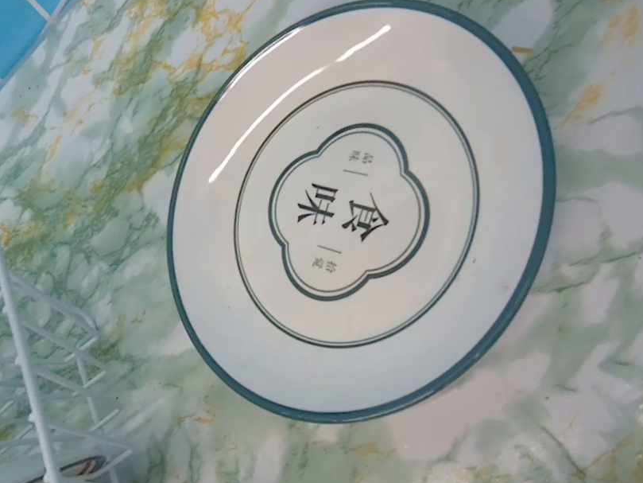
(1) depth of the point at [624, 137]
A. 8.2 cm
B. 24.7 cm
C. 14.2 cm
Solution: B
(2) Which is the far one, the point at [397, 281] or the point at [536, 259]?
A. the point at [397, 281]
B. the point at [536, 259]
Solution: A
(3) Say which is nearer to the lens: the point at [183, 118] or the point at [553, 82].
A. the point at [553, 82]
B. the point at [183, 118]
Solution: A
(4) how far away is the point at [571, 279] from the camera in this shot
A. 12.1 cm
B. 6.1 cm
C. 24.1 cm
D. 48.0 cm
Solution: C
